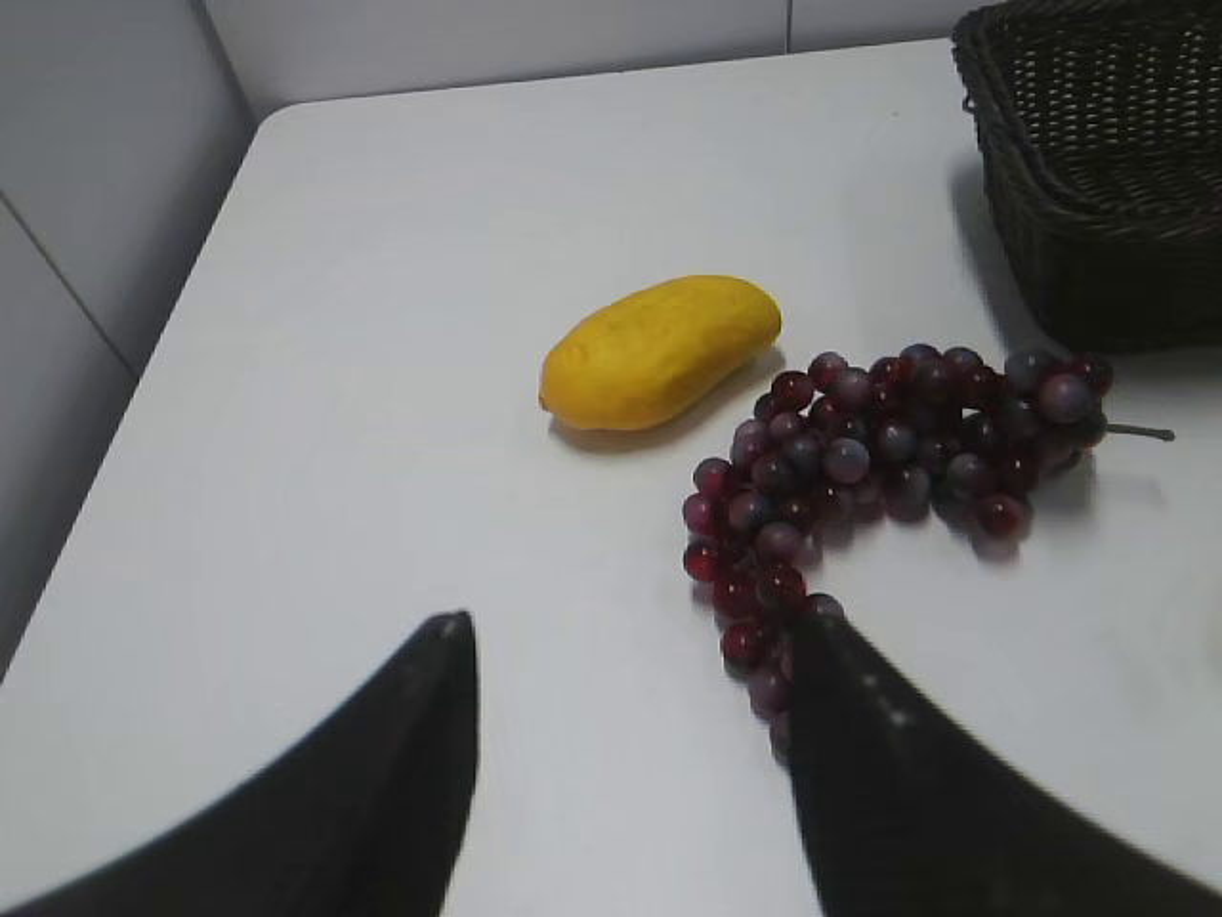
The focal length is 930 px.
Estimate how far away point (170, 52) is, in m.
0.644
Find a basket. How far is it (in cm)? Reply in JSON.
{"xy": [1093, 94], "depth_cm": 53.9}
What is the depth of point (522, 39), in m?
0.710
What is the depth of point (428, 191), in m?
0.637
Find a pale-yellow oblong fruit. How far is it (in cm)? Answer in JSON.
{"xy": [652, 352], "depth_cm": 44.9}
